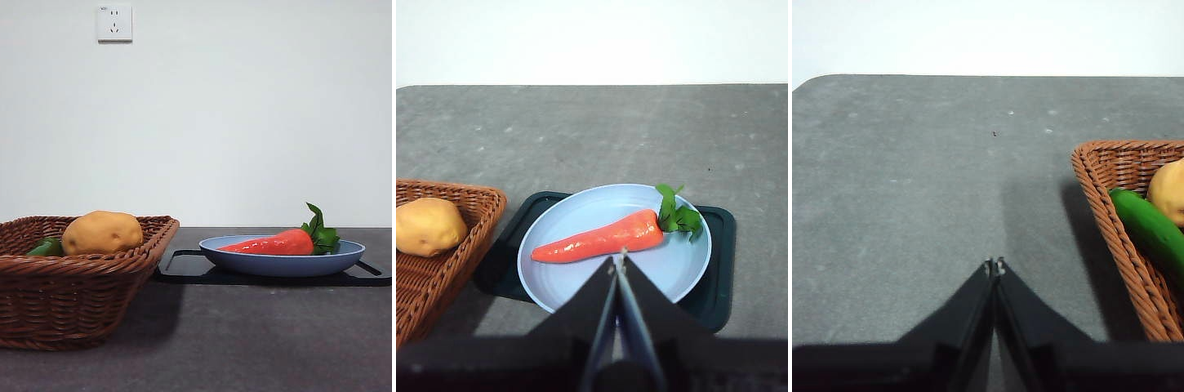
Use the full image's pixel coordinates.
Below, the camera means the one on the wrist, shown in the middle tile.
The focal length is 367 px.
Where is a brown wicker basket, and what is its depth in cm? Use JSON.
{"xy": [398, 302], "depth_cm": 37.4}
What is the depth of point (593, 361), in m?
0.082
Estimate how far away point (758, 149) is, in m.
0.528
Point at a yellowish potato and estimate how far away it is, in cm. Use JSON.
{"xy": [425, 226], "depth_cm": 38.2}
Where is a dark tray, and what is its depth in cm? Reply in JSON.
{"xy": [722, 282], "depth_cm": 35.3}
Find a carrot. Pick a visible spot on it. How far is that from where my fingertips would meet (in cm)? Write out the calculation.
Where the fingertips would meet: pixel (620, 283), depth ≈ 12.3 cm
Carrot: pixel (597, 238), depth ≈ 37.9 cm
Forward = object depth - fingertip depth = 37.9 - 12.3 = 25.6 cm
Right of the fingertips ≈ -2.1 cm
Down from the fingertips ≈ 1.6 cm
Straight-line distance = √(forward² + right² + down²) = √(25.6² + (-2.1)² + 1.6²) = 25.7 cm
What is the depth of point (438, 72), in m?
0.880
